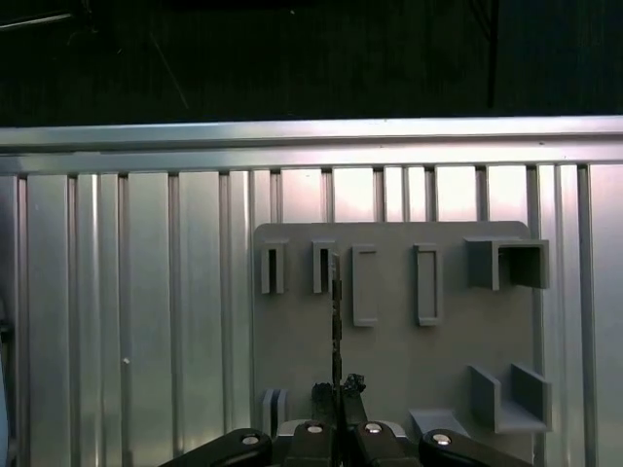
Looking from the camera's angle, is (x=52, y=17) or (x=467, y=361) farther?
(x=52, y=17)

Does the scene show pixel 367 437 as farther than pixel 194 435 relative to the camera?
No

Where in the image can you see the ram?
(337, 311)

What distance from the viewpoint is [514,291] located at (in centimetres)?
29.0

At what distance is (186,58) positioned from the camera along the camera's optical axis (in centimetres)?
116.5

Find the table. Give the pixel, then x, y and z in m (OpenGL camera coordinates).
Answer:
[147,292], at (-0.125, -0.041, -0.296)

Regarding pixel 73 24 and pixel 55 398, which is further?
pixel 73 24

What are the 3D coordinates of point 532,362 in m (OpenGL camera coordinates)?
(0.170, -0.094, -0.291)

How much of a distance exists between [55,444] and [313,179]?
0.937 feet

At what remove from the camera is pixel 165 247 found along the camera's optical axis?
0.972ft

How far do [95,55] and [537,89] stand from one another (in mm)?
1347

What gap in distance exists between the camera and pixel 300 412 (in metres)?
0.288

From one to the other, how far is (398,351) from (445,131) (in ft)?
0.564

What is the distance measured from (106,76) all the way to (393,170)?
3.924 ft

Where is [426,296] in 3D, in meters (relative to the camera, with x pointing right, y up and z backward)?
(0.085, -0.042, -0.279)

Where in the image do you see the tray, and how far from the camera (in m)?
[389,341], 0.288 m

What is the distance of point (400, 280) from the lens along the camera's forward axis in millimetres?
288

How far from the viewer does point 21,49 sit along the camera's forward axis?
1172 millimetres

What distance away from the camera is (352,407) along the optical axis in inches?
5.37

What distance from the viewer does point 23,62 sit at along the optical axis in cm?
117.0
